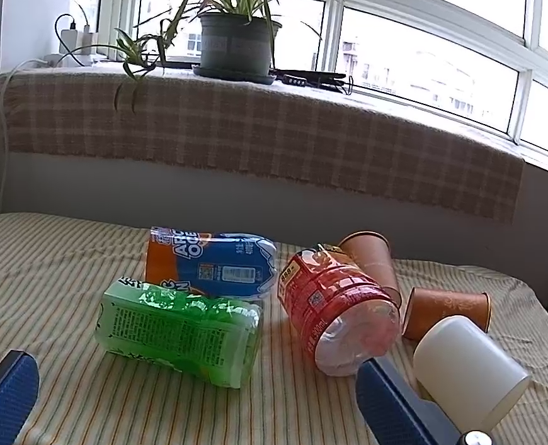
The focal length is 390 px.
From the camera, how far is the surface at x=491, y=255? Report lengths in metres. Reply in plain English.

About 0.698 metres.

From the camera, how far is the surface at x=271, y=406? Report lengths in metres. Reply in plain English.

About 0.269 metres.

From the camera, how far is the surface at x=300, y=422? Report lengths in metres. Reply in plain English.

About 0.261 metres.

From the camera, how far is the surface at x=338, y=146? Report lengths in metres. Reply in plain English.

About 0.588 metres.

